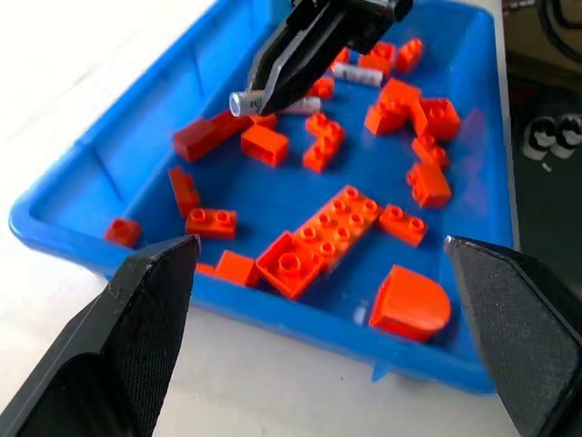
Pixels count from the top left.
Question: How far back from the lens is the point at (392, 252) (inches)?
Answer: 8.5 in.

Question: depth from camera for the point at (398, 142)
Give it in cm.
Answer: 27.3 cm.

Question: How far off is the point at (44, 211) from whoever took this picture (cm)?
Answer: 15.6 cm.

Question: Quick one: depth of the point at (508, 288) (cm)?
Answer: 7.1 cm.

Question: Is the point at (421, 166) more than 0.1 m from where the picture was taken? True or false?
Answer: True.

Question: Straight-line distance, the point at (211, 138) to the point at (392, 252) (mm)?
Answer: 142 mm.

